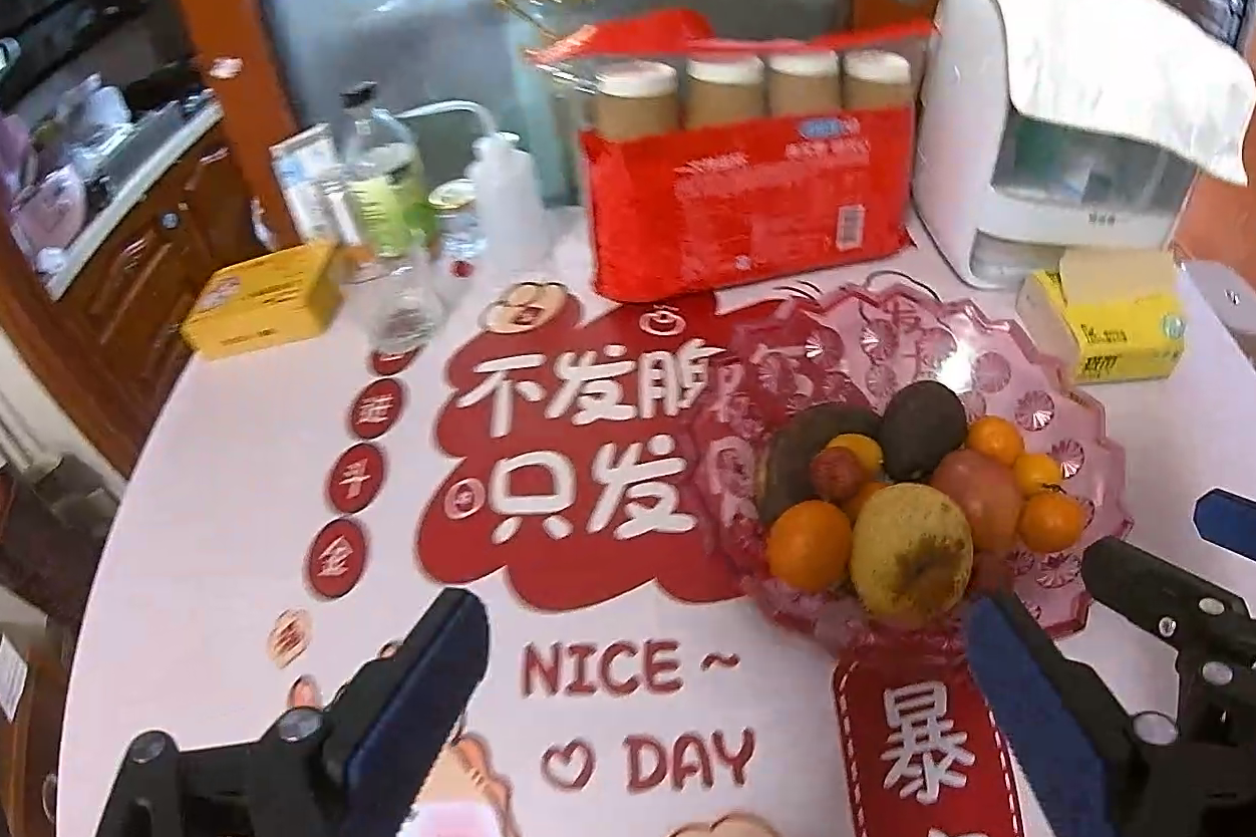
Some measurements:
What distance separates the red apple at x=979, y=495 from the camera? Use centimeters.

32.0 centimeters.

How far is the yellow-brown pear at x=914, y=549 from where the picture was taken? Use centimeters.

27.4 centimeters.

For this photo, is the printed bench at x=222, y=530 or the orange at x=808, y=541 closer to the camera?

The orange.

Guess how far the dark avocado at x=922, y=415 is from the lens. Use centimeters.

36.2 centimeters.

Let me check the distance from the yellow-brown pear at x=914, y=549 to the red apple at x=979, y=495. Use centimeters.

7.3 centimeters.

